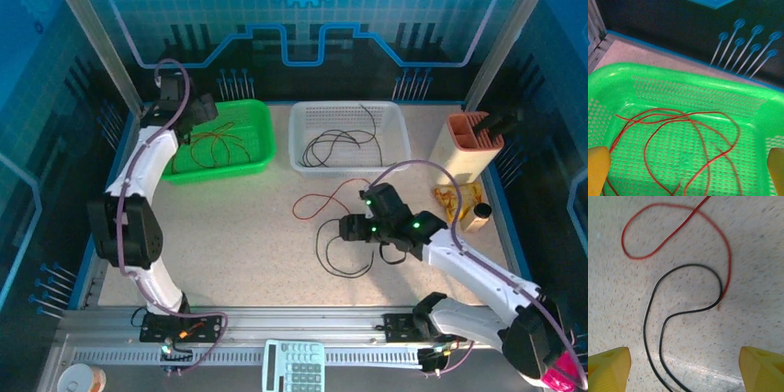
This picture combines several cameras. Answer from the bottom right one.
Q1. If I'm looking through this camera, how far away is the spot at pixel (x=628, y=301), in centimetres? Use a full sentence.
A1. The camera is separated from the spot at pixel (x=628, y=301) by 23.9cm.

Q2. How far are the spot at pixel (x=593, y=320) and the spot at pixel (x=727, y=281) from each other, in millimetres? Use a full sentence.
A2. A straight line from the spot at pixel (x=593, y=320) to the spot at pixel (x=727, y=281) would be 220mm long.

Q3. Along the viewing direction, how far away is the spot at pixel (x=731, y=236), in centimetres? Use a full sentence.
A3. The spot at pixel (x=731, y=236) has a depth from the camera of 20.0cm.

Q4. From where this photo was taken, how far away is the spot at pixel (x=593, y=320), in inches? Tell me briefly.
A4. The spot at pixel (x=593, y=320) sits 10.1in from the camera.

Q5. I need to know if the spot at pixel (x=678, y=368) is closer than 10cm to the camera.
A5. no

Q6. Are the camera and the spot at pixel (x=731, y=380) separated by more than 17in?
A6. no

